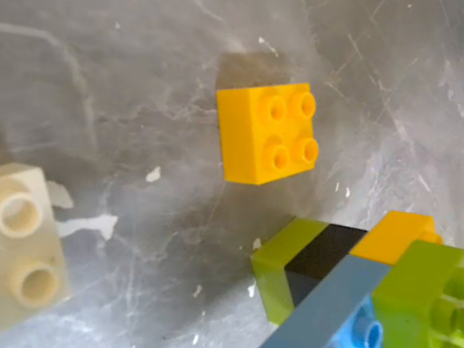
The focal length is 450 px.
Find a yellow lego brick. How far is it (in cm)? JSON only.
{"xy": [264, 117], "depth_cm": 15.1}
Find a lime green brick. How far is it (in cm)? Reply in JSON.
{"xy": [424, 295], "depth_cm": 13.5}
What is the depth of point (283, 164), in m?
0.159
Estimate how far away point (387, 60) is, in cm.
24.8
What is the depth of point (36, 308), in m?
0.103
